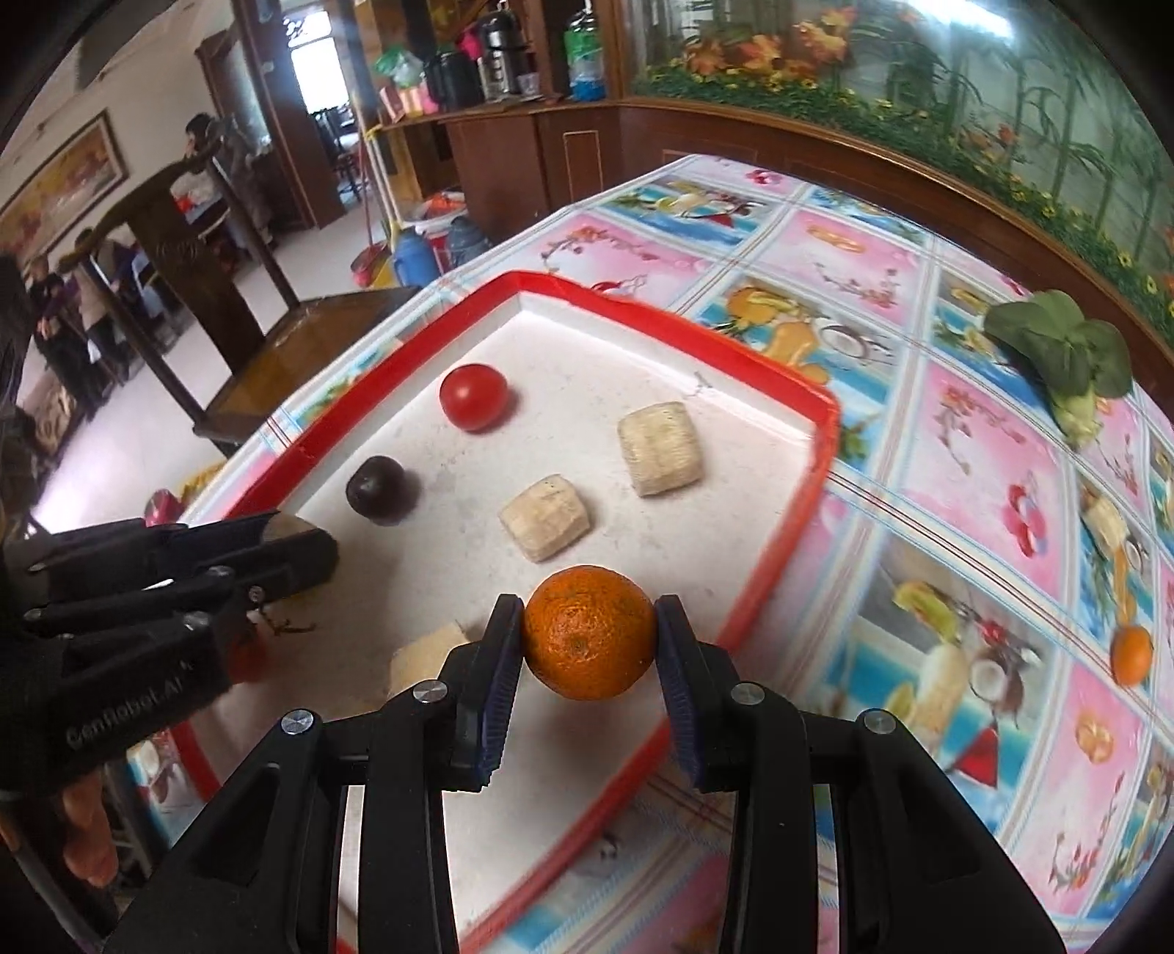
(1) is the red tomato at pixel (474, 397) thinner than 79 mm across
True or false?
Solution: True
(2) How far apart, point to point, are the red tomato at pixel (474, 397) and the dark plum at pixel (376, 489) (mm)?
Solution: Just about 58 mm.
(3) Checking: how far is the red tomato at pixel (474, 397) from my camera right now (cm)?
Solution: It's about 19.1 cm away.
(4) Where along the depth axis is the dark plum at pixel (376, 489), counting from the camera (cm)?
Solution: It's roughly 17.2 cm from the lens.
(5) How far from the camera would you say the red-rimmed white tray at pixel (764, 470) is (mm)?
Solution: Approximately 183 mm.
